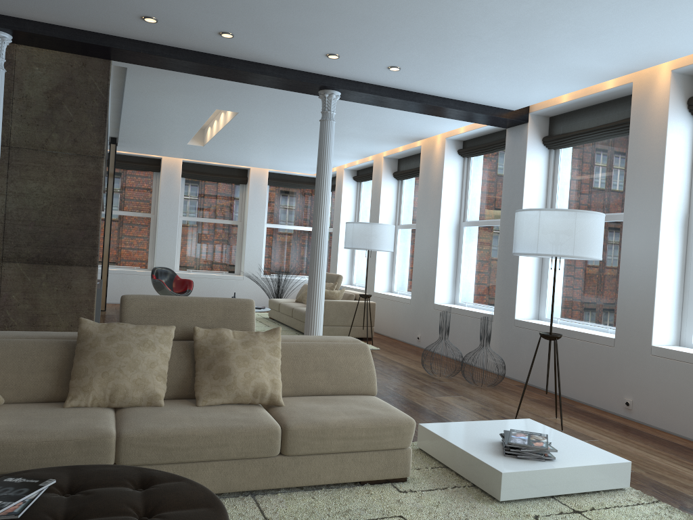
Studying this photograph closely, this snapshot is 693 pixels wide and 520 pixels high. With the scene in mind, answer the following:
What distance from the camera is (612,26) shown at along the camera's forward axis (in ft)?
13.9

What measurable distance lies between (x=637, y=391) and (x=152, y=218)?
10.0m

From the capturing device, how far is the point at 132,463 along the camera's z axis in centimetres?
278

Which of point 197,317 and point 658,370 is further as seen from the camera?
point 658,370

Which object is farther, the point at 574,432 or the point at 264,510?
the point at 574,432

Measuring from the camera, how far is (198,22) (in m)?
4.68

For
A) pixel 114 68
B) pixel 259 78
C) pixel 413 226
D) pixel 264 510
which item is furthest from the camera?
pixel 413 226

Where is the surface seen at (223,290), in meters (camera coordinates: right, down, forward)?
(-2.61, 0.65, 12.74)

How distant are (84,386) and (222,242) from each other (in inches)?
398

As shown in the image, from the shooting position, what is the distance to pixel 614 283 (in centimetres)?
591

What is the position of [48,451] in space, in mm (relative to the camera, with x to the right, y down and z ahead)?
(-1312, 844, 2642)

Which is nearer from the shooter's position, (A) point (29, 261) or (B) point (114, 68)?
(A) point (29, 261)

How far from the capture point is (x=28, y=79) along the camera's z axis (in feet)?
17.3

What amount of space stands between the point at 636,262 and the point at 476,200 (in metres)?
3.21

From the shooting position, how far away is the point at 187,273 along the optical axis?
12532 millimetres

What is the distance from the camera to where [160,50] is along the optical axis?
5271 millimetres

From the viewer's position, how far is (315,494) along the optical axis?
10.1 feet

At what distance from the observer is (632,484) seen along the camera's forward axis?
11.8 ft

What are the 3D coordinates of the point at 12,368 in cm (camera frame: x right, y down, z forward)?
(-172, 56, 309)

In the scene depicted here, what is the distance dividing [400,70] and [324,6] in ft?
4.84

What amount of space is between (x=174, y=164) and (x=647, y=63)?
374 inches

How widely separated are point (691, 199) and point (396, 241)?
18.4 feet

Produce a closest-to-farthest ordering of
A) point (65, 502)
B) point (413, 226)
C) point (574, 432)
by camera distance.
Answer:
point (65, 502)
point (574, 432)
point (413, 226)
